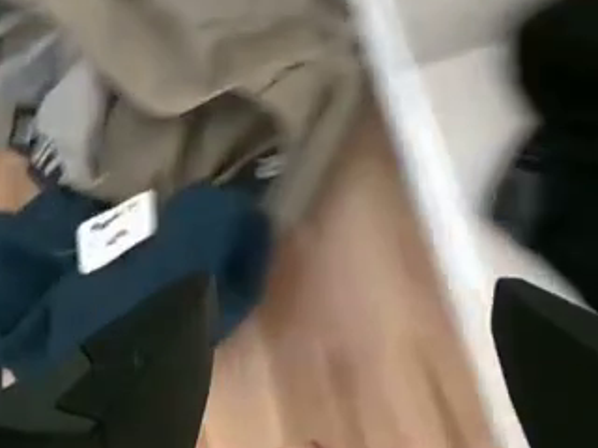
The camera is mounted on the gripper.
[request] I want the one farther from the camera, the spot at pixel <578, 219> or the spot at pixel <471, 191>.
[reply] the spot at pixel <471, 191>
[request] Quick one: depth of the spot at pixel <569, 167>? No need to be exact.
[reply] 14 in
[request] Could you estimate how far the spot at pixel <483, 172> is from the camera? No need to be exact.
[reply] 16 in
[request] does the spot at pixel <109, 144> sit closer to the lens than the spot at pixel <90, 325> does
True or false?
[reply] false
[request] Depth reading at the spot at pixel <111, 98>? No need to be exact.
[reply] 16 in
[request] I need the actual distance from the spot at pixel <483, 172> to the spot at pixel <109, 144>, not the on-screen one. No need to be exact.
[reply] 10 in
